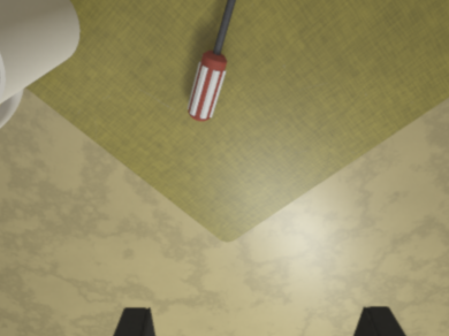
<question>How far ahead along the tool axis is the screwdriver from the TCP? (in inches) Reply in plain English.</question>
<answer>8.2 in or so.</answer>
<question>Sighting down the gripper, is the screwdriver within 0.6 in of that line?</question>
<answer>No.</answer>
